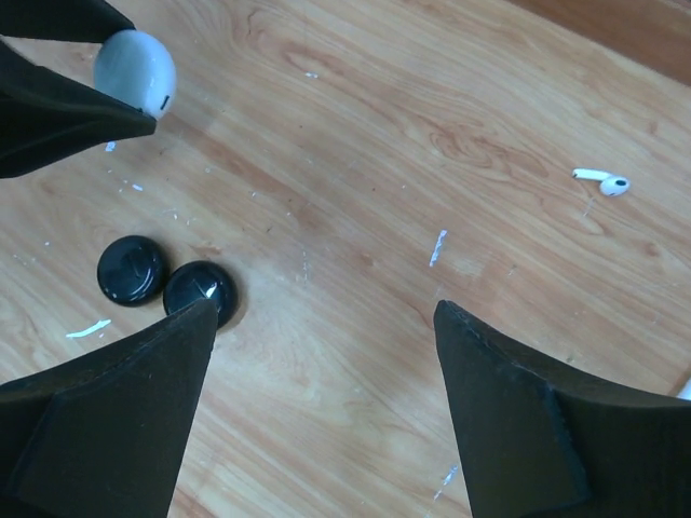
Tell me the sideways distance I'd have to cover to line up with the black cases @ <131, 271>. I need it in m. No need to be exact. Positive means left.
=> 0.13
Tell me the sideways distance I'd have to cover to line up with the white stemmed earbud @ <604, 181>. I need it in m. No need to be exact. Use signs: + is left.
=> -0.18
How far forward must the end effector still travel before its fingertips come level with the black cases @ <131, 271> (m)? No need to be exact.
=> 0.09
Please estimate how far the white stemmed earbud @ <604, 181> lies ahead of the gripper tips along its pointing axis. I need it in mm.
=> 129
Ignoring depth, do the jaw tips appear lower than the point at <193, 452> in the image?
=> no
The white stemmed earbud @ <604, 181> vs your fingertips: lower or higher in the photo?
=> higher
